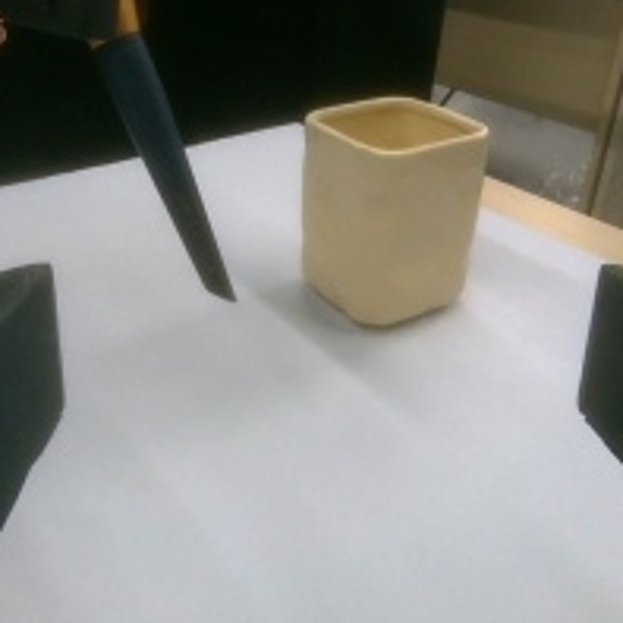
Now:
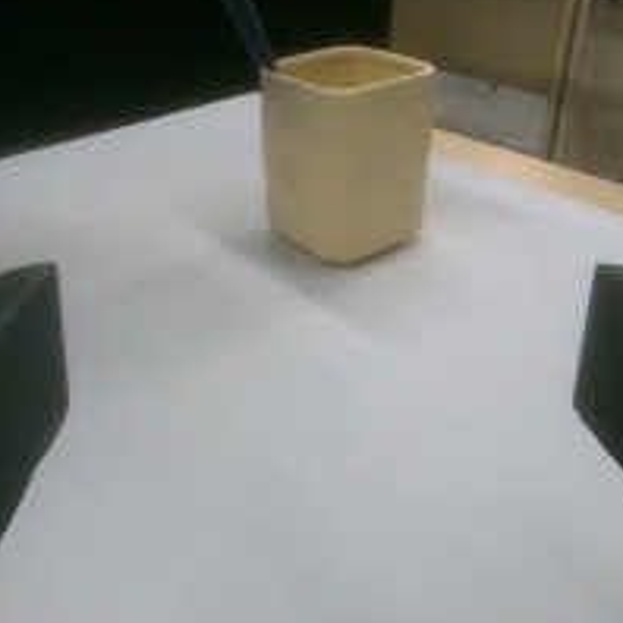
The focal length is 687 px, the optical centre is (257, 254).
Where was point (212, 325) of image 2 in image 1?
[236, 385]
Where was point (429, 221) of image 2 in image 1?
[470, 284]
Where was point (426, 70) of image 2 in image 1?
[480, 133]
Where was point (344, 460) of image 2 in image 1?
[367, 558]
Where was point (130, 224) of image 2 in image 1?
[159, 263]
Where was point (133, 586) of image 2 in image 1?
out of view
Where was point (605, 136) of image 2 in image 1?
out of view
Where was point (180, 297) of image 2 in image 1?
[205, 350]
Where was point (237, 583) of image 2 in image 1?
out of view
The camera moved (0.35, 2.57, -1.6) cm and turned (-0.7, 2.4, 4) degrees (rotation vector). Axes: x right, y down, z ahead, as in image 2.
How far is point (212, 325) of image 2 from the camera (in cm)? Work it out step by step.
Same point in image 1: (236, 385)
Lens distortion: small
Corrected for the turn = (236, 385) rotated by (0.7, -2.4, -4) degrees = (216, 379)
Disparity in y = 379 - 325 = 54 px
Pixels from centre = 379 - 254 = 125 px
Depth = (focal length × move down - pixels from centre × move ahead) / disparity = (687 × 2.57 - 125 × (-1.6)) / 54 = (1765.59 - (-200)) / 54 = 1965.59 / 54 = 36.4 cm
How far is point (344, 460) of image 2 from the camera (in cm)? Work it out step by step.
Same point in image 1: (367, 558)
Lens distortion: small
Corrected for the turn = (367, 558) rotated by (0.7, -2.4, -4) degrees = (358, 539)
Disparity in y = 539 - 460 = 79 px
Pixels from centre = 539 - 254 = 285 px
Depth = (focal length × move down - pixels from centre × move ahead) / disparity = (687 × 2.57 - 285 × (-1.6)) / 79 = (1765.59 - (-456)) / 79 = 2221.59 / 79 = 28.1 cm
